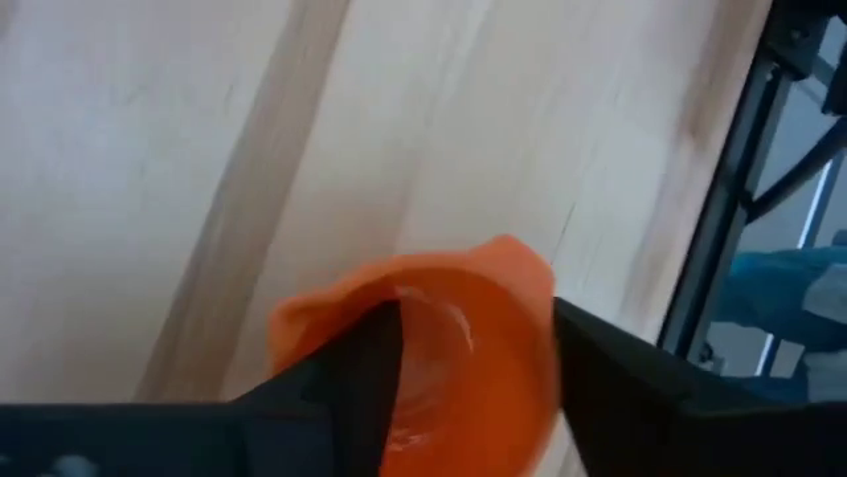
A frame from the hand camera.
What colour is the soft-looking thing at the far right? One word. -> Teal
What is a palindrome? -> A palindrome is a word or phrase that reads the same forwards and backwards.
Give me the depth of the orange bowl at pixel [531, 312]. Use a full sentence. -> In camera coordinates, the orange bowl at pixel [531, 312] has a depth of 92 millimetres.
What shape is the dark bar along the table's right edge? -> Long and straight
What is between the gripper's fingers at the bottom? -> It is an orange bowl or cup.
